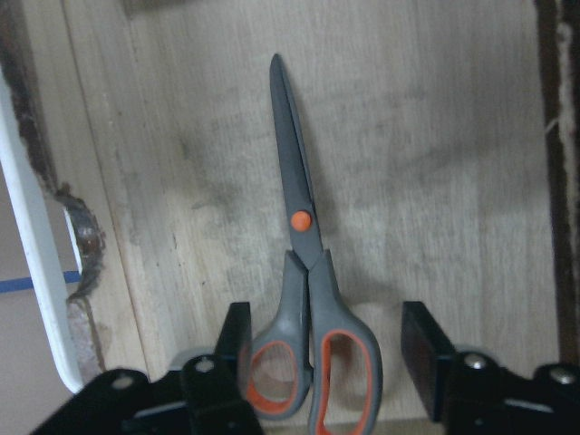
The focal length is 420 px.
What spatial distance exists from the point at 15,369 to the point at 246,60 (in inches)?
12.53

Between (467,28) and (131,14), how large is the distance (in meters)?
0.16

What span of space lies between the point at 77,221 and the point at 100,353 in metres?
0.05

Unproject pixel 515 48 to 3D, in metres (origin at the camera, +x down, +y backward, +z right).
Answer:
(-0.079, -0.198, 0.102)

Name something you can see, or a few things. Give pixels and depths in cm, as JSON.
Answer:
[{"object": "drawer", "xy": [452, 162], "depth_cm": 21.0}, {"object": "scissors", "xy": [300, 221], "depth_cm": 20.8}]

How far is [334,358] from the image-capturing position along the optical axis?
23.5 centimetres

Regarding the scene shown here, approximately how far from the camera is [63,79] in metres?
0.17

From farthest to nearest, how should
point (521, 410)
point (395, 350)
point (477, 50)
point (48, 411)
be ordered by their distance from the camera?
point (48, 411), point (395, 350), point (477, 50), point (521, 410)

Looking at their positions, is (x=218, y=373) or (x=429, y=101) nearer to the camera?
(x=218, y=373)

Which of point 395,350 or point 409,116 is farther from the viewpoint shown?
point 395,350

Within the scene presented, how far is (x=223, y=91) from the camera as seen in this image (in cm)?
20.6

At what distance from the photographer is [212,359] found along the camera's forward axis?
10.9 cm

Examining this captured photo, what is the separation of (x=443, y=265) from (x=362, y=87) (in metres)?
0.10

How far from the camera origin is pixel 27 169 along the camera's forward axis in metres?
0.20

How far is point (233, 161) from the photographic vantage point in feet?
0.70

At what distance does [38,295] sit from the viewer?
0.20m

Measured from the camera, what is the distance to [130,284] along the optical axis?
0.19 metres

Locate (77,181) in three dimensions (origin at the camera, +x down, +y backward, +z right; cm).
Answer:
(-1.4, -17.0, -8.9)
